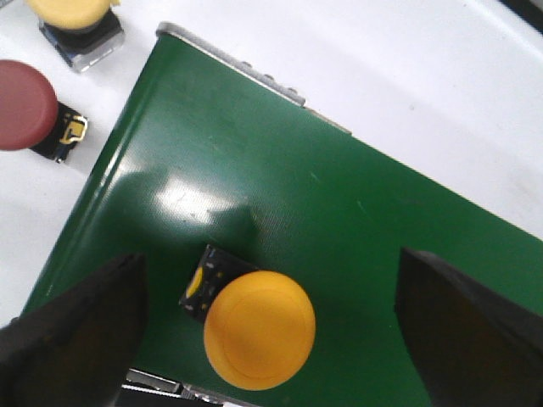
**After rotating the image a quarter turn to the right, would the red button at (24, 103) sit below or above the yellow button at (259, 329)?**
above

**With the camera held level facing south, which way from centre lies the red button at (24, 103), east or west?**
east

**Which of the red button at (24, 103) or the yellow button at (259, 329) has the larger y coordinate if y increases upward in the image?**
the red button

